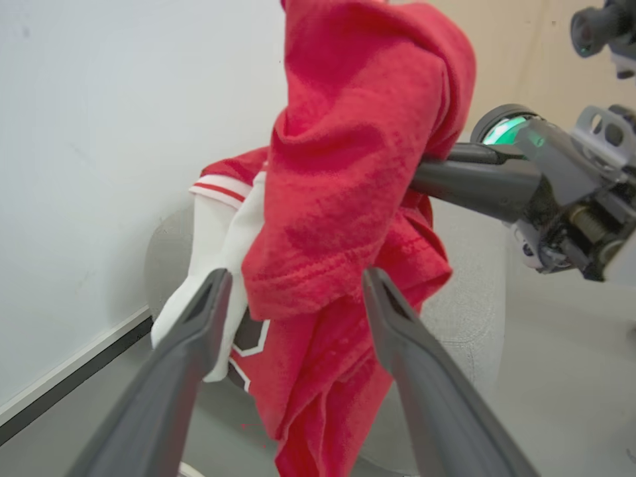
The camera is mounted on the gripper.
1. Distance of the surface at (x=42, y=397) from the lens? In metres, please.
The surface at (x=42, y=397) appears at a camera distance of 0.520 metres.
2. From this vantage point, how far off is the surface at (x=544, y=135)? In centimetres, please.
From where the picture was taken, the surface at (x=544, y=135) is about 16.1 centimetres away.
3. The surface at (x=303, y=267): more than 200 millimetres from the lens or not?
nope
